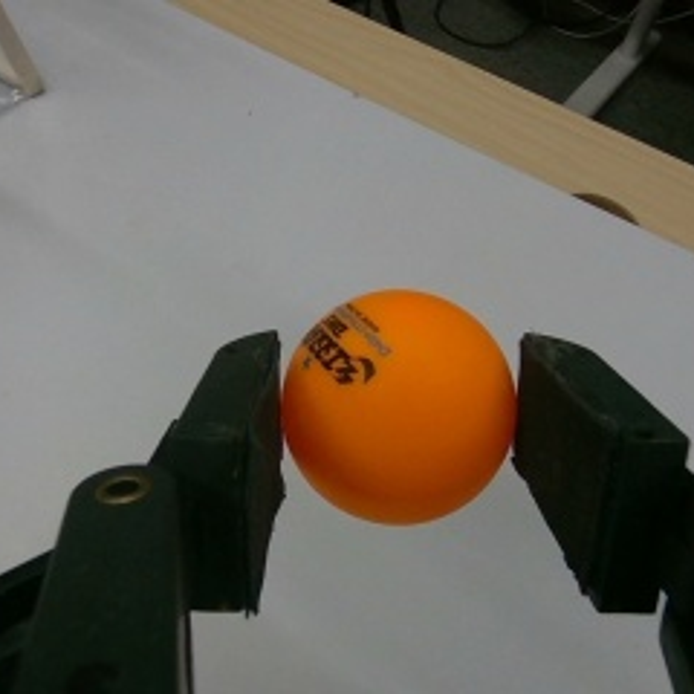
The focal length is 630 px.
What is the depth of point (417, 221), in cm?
29.8
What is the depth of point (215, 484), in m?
0.07
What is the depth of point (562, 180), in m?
0.35
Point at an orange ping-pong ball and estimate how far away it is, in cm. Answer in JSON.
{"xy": [397, 406], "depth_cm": 8.2}
